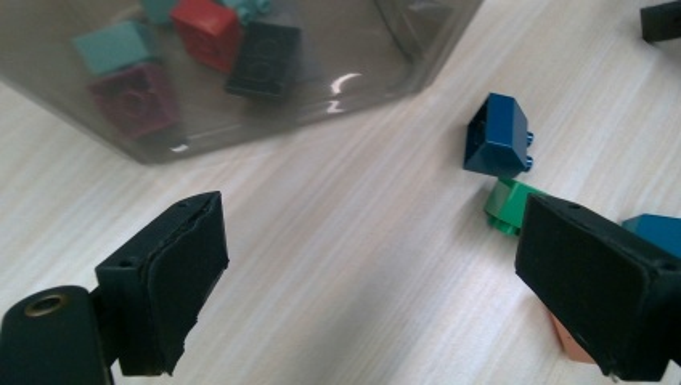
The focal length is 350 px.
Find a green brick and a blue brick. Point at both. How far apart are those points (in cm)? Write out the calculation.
Green brick: pixel (508, 206), depth ≈ 16.2 cm
Blue brick: pixel (497, 135), depth ≈ 17.5 cm
Difference in the image plane ≈ 3.5 cm
Depth difference = 17.5 - 16.2 = 1.3 cm
Distance = sqrt(difference in the image plane^2 + depth difference^2) = sqrt(3.5^2 + 1.3^2) = 3.7 cm
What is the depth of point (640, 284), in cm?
6.1
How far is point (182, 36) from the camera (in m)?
0.115
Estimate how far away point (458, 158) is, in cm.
20.5
